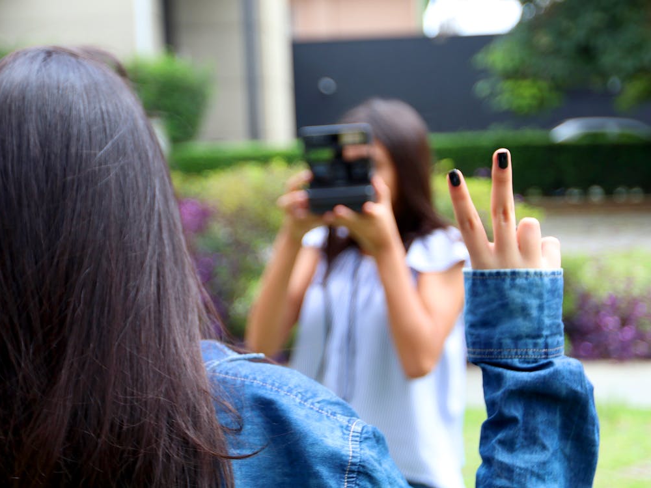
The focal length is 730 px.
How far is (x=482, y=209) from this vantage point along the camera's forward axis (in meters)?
5.02

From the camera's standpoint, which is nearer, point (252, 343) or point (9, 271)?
point (9, 271)

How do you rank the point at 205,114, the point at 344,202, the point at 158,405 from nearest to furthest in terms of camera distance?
the point at 158,405 < the point at 344,202 < the point at 205,114

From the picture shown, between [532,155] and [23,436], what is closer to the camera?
[23,436]

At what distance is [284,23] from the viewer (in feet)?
65.0

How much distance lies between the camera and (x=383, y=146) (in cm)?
216

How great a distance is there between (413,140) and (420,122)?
0.08 m

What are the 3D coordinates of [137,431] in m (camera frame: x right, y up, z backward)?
(-0.23, -0.23, -0.91)

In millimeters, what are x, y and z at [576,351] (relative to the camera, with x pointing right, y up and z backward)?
(1932, -824, -5605)

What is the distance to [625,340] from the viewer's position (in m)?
5.58

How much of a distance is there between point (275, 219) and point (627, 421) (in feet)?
9.02

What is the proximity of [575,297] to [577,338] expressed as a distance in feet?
1.16

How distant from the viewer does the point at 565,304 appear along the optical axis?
5831 millimetres

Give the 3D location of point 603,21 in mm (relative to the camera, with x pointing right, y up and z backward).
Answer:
(5175, 4155, -13560)

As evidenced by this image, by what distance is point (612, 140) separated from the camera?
15914mm

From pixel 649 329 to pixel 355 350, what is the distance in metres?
4.56

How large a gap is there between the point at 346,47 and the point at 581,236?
40.9ft

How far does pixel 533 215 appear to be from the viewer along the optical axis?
17.1ft

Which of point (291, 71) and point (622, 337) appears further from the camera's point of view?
point (291, 71)

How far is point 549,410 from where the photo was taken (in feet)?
2.88

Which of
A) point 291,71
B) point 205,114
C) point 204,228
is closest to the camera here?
point 204,228

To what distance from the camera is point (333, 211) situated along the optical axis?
1925 mm

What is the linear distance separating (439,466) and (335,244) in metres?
0.73
